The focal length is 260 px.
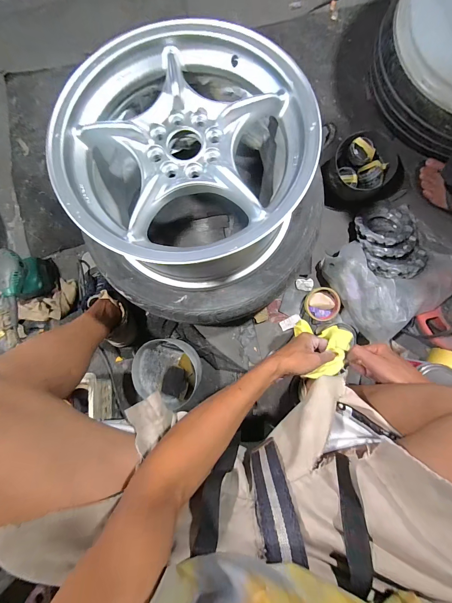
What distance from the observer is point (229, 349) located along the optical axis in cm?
68.5

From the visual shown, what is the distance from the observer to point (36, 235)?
29.60 inches

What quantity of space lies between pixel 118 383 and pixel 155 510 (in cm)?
48.1

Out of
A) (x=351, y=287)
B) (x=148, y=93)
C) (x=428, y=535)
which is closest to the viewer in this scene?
(x=428, y=535)

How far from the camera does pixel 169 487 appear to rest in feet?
0.945

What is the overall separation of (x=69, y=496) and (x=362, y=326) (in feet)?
2.100

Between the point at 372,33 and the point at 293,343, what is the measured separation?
942mm

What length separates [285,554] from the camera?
0.263m

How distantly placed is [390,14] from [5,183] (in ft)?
3.702

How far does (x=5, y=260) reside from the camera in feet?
1.988

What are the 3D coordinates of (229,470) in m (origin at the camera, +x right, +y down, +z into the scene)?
(0.004, 0.227, 0.354)

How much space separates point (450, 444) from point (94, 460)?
39.3cm

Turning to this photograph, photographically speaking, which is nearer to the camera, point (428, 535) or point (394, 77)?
point (428, 535)

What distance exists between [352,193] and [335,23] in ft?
1.857

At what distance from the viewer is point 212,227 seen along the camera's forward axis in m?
0.733

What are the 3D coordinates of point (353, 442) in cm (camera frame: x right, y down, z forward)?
(17.7, 19.7, 36.7)

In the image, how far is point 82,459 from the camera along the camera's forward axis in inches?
11.98

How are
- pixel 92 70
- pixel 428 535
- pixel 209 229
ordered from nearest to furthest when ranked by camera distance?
pixel 428 535 < pixel 92 70 < pixel 209 229

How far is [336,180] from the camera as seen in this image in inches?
26.17

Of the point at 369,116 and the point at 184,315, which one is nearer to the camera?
the point at 184,315

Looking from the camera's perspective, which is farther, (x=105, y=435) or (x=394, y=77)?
(x=394, y=77)

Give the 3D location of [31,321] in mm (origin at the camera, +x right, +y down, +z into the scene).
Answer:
(-520, 53, 701)

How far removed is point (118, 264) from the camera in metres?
0.553
